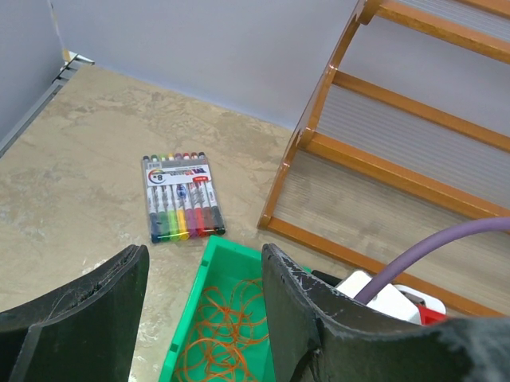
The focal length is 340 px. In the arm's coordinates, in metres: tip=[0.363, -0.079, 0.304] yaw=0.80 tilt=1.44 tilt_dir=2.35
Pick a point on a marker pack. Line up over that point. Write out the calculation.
Marker pack: pixel (182, 206)
Going straight down, the gripper lands at: (176, 348)
Gap right in the picture ≈ -0.001 m
Gap up in the picture ≈ 0.197 m
Picture right, in the arm's axes = (cos(yaw), sin(yaw)) = (cos(0.80), sin(0.80)) = (0.697, 0.717)
Picture up, in the arm's axes = (-sin(yaw), cos(yaw)) = (-0.717, 0.697)
Move = gap right · picture right + gap up · picture up = -0.001 · (0.697, 0.717) + 0.197 · (-0.717, 0.697) = (-0.142, 0.137) m
Goal = tip + move = (0.363, -0.079) + (-0.142, 0.137) = (0.221, 0.058) m
Length of the move = √((-0.142)² + 0.137²) = 0.197 m
Lined up before moving (within 0.02 m)? 0.197 ≥ 0.02, so no
